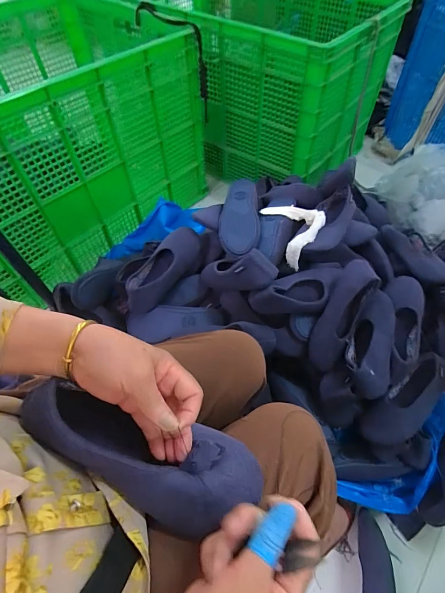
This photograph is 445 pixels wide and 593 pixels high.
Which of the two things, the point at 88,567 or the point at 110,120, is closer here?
the point at 88,567

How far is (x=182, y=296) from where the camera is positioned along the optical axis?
0.863m

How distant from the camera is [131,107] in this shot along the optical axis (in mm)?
980

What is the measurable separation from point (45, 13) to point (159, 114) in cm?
69.7

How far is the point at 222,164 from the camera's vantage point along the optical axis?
4.686 feet

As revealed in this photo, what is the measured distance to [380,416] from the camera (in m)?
0.642

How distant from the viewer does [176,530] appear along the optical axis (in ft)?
0.913

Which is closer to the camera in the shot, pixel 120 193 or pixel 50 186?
pixel 50 186

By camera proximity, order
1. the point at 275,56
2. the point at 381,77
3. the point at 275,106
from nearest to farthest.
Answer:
the point at 275,56 → the point at 275,106 → the point at 381,77

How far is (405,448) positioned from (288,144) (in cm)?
103.1

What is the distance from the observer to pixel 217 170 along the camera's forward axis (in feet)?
4.817

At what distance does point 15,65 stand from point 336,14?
4.376ft

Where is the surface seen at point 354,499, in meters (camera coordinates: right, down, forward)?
(0.286, 0.440, 0.628)

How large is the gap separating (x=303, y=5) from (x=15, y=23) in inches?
46.30

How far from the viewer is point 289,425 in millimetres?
340

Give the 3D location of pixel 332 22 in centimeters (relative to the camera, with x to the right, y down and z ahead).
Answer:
(50.8, -123.7, 156.6)

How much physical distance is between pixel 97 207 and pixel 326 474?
39.21 inches

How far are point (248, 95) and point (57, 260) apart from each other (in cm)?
87.1

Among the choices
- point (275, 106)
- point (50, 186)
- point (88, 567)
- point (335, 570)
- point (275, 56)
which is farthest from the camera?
point (275, 106)

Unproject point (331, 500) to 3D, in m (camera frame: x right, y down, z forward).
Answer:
(0.135, 0.253, 0.361)

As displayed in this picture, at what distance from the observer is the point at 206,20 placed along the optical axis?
107.1cm

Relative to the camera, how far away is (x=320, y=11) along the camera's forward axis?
5.036 feet

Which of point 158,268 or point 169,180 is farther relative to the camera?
point 169,180
